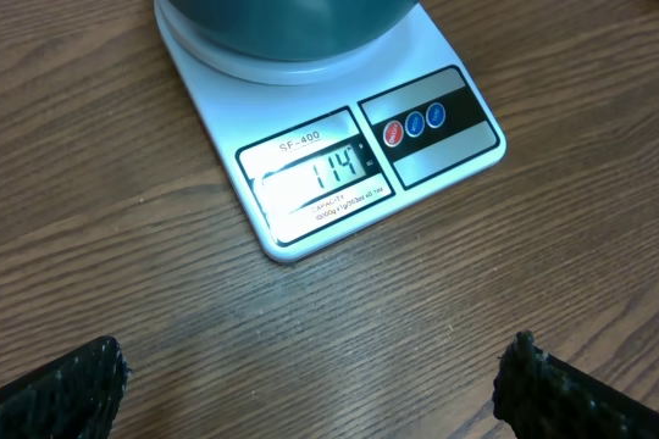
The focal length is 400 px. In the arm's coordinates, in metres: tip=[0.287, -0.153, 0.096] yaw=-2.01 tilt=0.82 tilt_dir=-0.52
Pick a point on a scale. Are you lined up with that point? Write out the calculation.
Scale: at (350, 132)
Where the gripper would land, going straight down: (297, 364)
Error right in the picture ~ 0.024 m
Error up in the picture ~ 0.118 m
Picture right, in the arm's axes = (cos(yaw), sin(yaw)) = (cos(-2.01), sin(-2.01)) = (-0.425, -0.905)
Picture up, in the arm's axes = (-sin(yaw), cos(yaw)) = (0.905, -0.425)
Move = error right * picture right + error up * picture up = 0.024 * (-0.425, -0.905) + 0.118 * (0.905, -0.425) = (0.097, -0.072) m
New position = tip + move = (0.287, -0.153) + (0.097, -0.072) = (0.384, -0.225) m
Distance to move = sqrt(0.097**2 + (-0.072)**2) = 0.121 m
Lined up (within 0.02 m)? 0.121 >= 0.02, so no
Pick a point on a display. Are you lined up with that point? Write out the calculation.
Display: at (297, 184)
Where the gripper would land, going straight down: (297, 364)
Error right in the picture ~ -0.004 m
Error up in the picture ~ 0.086 m
Picture right, in the arm's axes = (cos(yaw), sin(yaw)) = (cos(-2.01), sin(-2.01)) = (-0.425, -0.905)
Picture up, in the arm's axes = (-sin(yaw), cos(yaw)) = (0.905, -0.425)
Move = error right * picture right + error up * picture up = -0.004 * (-0.425, -0.905) + 0.086 * (0.905, -0.425) = (0.080, -0.033) m
New position = tip + move = (0.287, -0.153) + (0.080, -0.033) = (0.367, -0.186) m
Distance to move = sqrt(0.080**2 + (-0.033)**2) = 0.087 m
Lined up (within 0.02 m)? 0.087 >= 0.02, so no
